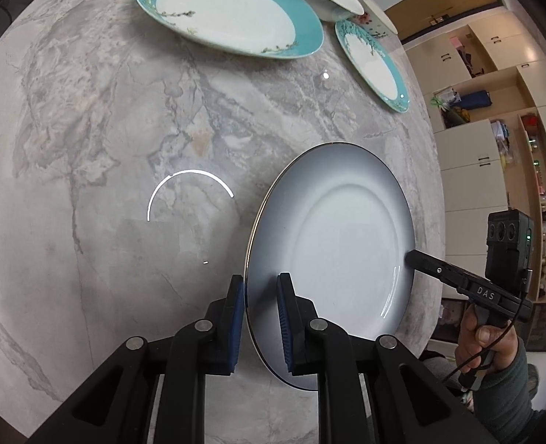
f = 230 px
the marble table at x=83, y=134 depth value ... 10.6 centimeters
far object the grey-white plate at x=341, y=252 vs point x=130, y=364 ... the grey-white plate at x=341, y=252
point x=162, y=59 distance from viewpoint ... 13.5 centimeters
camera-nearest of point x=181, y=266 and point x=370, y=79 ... point x=181, y=266
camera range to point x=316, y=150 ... 12.8 centimeters
